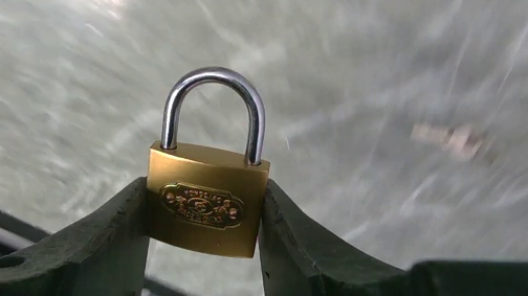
(1) Before I do anything, I need to know how wide the brass padlock is.
1: 7 cm
2: 15 cm
3: 4 cm
Solution: 3
(2) Can u tell how long the brass padlock is
1: 3 cm
2: 25 cm
3: 12 cm
4: 6 cm
Solution: 4
